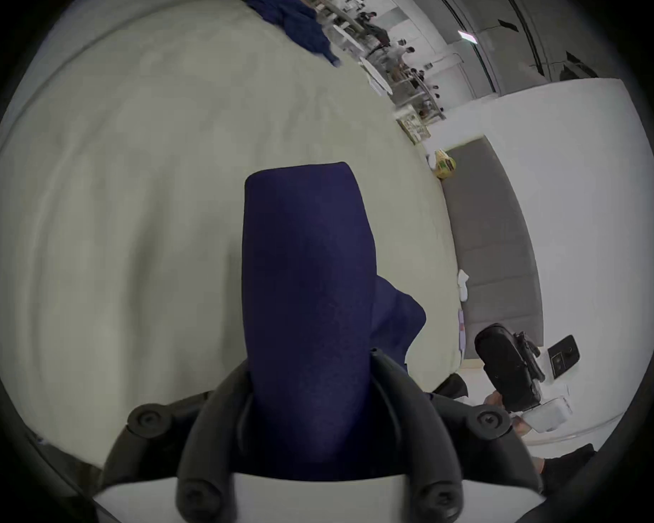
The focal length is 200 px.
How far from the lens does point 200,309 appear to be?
0.406ft

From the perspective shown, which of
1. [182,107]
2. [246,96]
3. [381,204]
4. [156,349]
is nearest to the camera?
[156,349]

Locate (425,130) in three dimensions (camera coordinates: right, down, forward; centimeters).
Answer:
(41.0, -53.5, 65.5)

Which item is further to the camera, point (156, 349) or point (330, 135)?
point (330, 135)

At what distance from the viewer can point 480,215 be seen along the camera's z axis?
0.756m

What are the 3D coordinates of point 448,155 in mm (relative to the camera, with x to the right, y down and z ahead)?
(708, -606, 932)

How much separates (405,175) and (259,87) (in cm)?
42.6

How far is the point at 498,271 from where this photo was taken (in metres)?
0.653

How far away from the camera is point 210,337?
12.5 centimetres

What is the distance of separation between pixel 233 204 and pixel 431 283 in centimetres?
47.2

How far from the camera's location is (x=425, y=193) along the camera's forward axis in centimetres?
60.3

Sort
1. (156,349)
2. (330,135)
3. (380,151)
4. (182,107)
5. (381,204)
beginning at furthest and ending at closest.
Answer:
(380,151) → (381,204) → (330,135) → (182,107) → (156,349)

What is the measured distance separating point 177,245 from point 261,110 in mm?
183

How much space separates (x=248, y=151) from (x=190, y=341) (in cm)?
17.5

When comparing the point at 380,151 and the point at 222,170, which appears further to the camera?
the point at 380,151

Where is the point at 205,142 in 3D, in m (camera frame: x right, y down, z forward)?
(-0.108, -0.106, 0.139)

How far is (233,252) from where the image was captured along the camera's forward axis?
149 mm

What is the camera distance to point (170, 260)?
114 millimetres

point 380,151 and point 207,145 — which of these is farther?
point 380,151

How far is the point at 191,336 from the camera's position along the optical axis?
11.5 cm

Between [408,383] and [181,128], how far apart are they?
0.235 m

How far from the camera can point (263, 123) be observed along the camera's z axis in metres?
0.187

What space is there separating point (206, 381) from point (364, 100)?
2.162 feet
